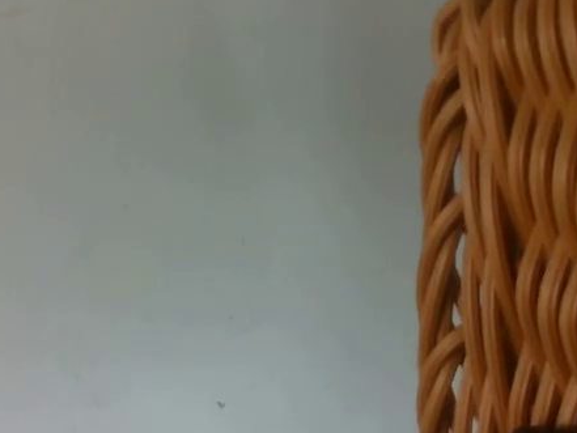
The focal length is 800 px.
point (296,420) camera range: 36.9 centimeters
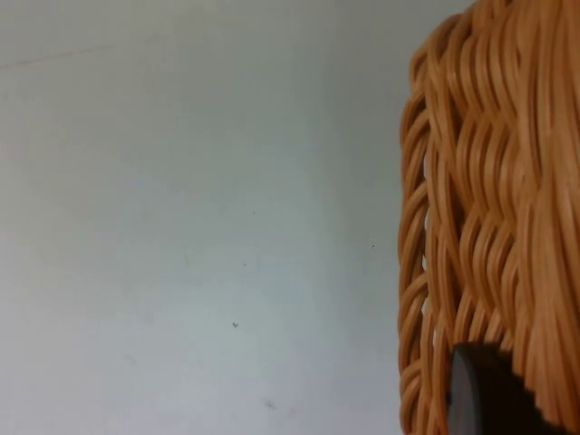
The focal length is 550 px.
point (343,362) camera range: 39.3 centimeters
